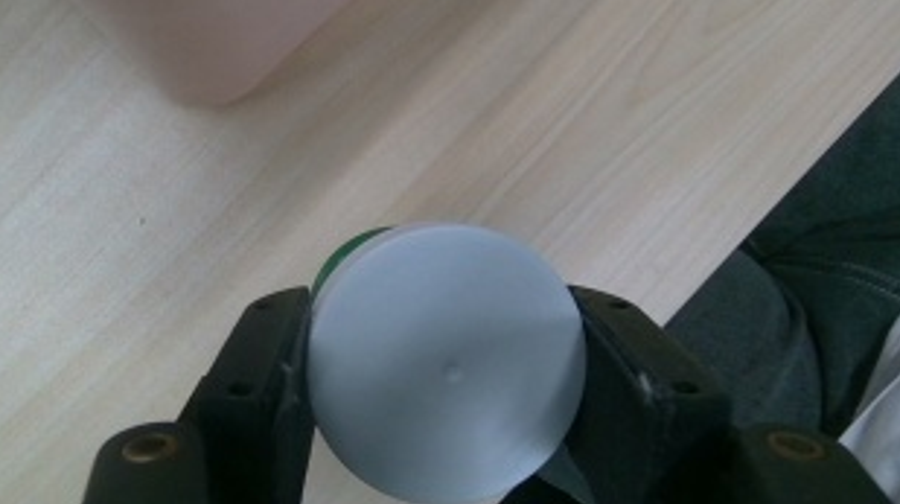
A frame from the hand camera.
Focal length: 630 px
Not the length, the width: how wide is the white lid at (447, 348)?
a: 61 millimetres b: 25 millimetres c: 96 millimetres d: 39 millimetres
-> d
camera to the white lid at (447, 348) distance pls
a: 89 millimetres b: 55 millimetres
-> a
